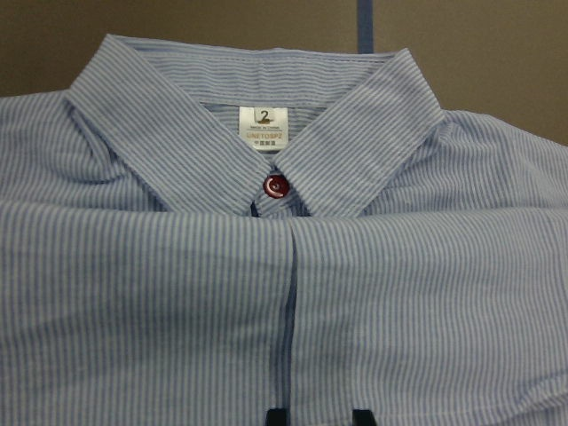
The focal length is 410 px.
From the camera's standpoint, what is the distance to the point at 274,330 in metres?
0.162

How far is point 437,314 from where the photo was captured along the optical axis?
0.174 metres

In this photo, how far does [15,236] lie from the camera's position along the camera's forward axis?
140 millimetres

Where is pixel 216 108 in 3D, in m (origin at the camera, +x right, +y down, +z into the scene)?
(-0.036, -0.053, 0.212)

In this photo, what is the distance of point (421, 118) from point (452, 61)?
60 mm

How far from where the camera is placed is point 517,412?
0.174m

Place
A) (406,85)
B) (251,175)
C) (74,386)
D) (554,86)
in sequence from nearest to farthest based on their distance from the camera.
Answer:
(74,386), (251,175), (406,85), (554,86)

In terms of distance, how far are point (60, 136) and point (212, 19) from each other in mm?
103

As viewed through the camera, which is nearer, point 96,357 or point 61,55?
point 96,357

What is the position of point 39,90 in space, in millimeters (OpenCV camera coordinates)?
(-121, -59, 201)

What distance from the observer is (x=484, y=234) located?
0.591ft

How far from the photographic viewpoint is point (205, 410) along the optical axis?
15.6cm

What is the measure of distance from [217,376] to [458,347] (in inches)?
3.98

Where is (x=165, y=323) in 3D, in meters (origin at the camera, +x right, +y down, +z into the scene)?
(-0.044, 0.041, 0.152)

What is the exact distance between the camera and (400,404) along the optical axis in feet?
0.545

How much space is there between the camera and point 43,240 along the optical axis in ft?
0.466

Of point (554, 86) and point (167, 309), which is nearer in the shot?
point (167, 309)

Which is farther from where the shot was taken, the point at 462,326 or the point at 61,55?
the point at 61,55

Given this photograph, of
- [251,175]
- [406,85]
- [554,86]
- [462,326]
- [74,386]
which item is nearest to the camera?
[74,386]

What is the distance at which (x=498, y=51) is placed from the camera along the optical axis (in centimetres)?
25.9

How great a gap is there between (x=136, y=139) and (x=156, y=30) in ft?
0.226

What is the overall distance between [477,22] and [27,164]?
0.273m

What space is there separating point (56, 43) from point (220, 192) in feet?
0.382
